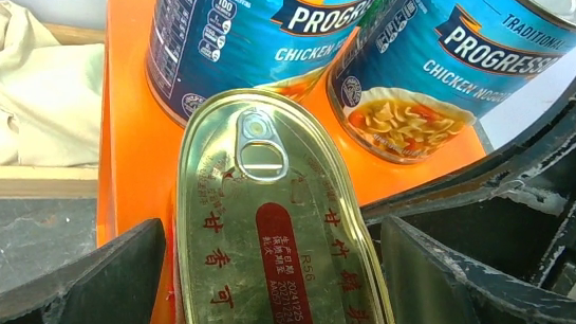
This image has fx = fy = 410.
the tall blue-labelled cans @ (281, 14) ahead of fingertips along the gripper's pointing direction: 4.5cm
